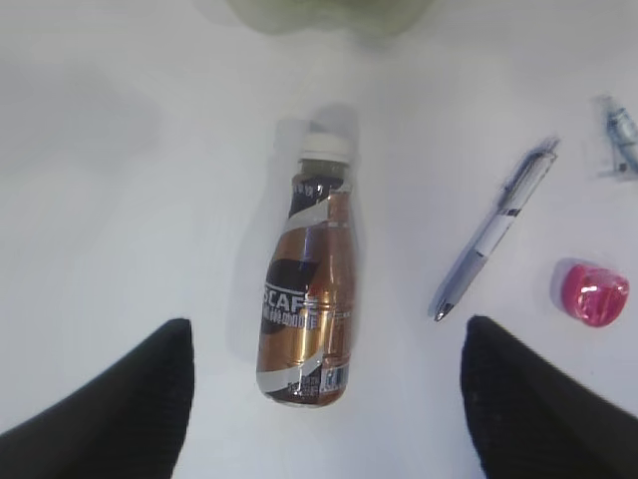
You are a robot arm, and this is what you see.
Prompt: Can you estimate how wide the coffee bottle actually is, in cm? Round it.
Response: That'd be about 6 cm.

Prompt: What's the distance to the coffee bottle from the camera position, in cm? Round it.
Response: Somewhere near 28 cm.

Prompt: how long the coffee bottle is, in cm? Round it.
Response: Around 16 cm long.

